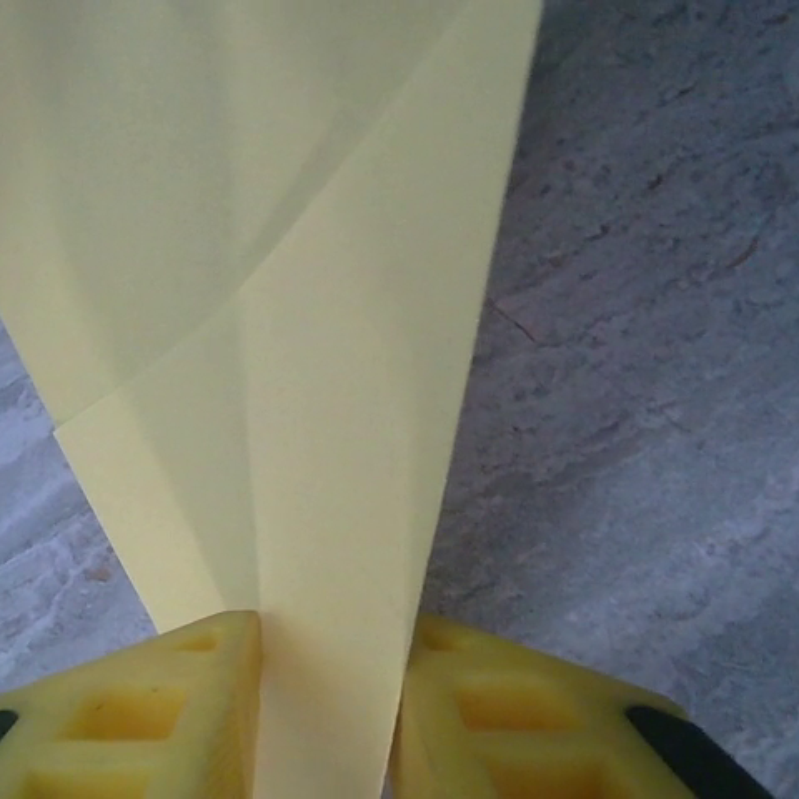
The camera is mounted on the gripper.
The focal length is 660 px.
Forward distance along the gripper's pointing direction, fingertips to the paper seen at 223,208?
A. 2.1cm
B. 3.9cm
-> B
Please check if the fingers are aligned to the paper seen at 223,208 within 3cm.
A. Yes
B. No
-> B
